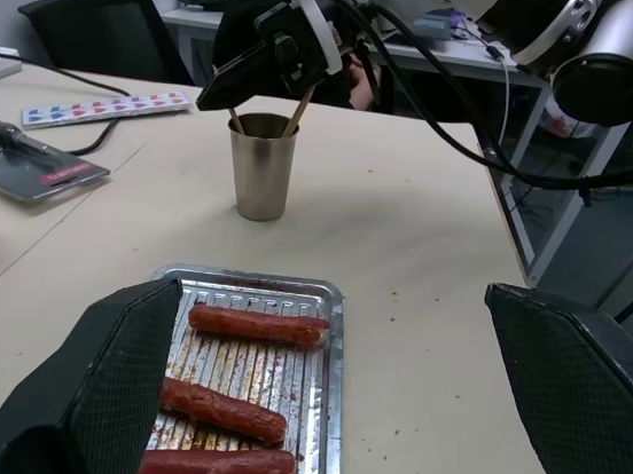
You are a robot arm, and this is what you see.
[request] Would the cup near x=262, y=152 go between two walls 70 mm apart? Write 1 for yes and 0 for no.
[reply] 1
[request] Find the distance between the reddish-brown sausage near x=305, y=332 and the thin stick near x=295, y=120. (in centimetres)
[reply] 19.3
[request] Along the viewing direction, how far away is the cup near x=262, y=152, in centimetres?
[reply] 40.4
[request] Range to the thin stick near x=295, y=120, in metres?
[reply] 0.397
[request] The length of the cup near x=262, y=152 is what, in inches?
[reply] 4.3
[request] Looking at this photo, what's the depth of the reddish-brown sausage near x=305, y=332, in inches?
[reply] 12.5
